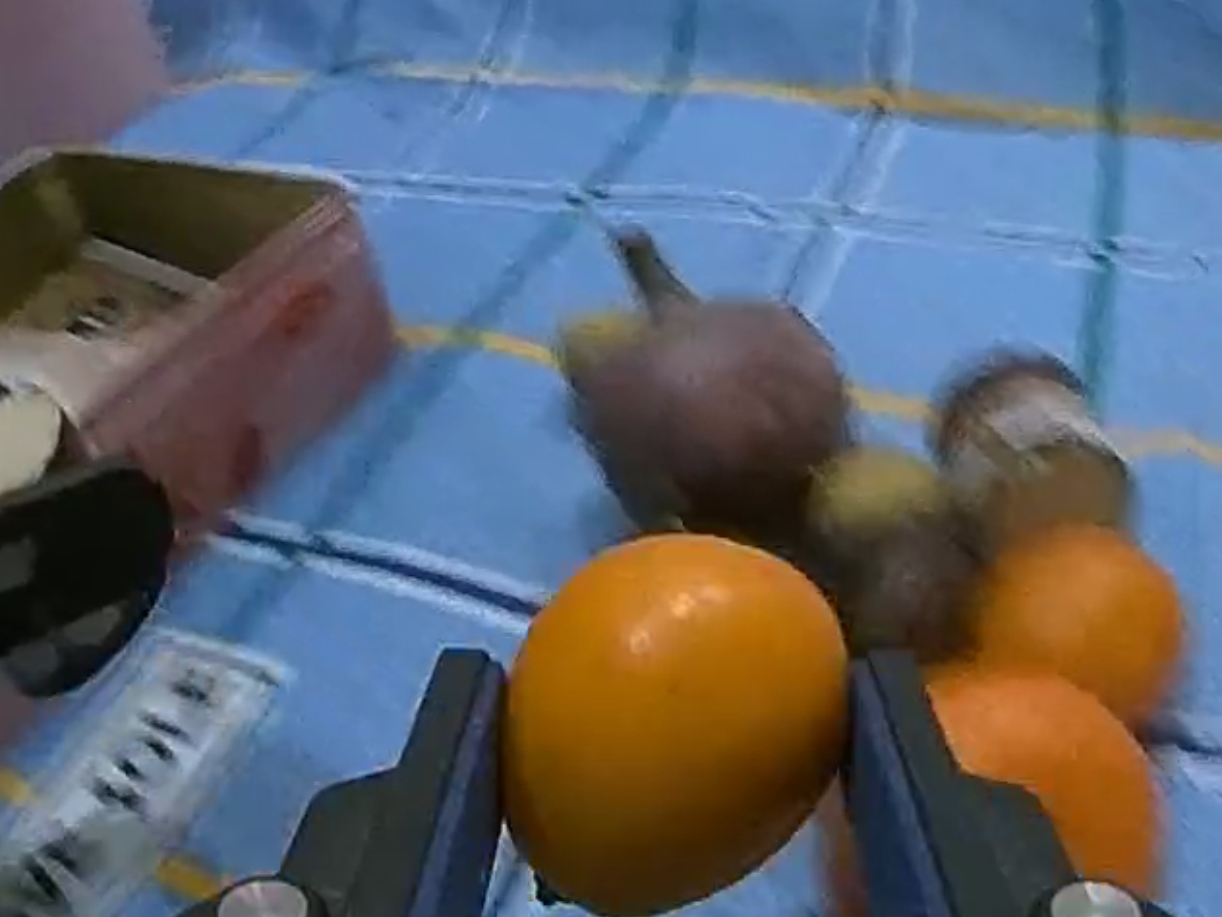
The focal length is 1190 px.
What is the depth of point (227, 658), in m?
0.220
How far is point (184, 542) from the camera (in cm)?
24.5
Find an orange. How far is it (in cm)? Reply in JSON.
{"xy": [677, 689], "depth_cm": 10.6}
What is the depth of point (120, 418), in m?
0.226
